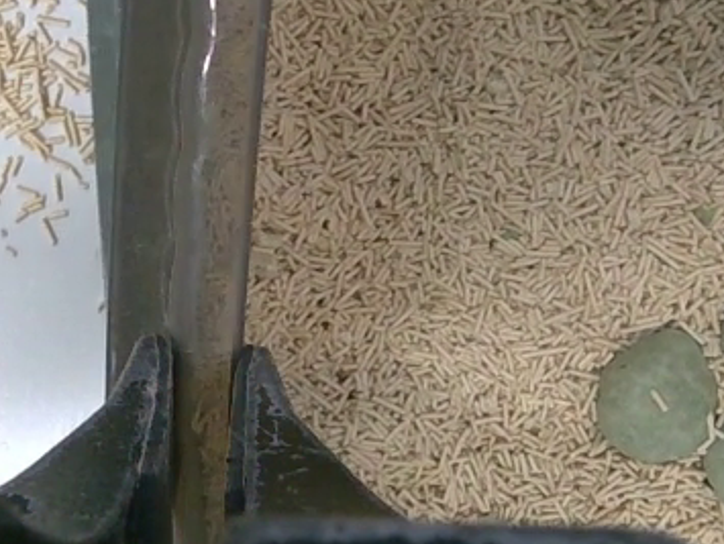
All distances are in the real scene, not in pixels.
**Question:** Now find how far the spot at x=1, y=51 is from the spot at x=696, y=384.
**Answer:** approx. 21.0 cm

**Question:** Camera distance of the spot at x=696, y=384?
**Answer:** approx. 22.4 cm

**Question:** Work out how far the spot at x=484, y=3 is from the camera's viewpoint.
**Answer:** approx. 21.6 cm

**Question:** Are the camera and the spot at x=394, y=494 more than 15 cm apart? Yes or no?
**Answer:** yes

